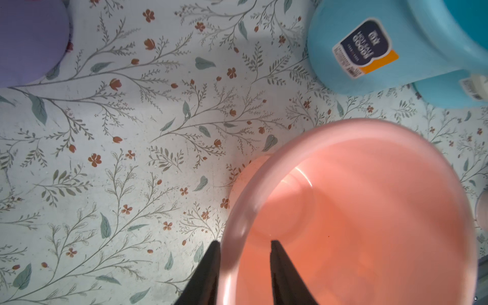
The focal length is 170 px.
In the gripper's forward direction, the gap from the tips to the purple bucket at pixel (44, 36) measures 17 cm.
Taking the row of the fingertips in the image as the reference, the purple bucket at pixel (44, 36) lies above it.
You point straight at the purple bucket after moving 23 cm left and 11 cm up.
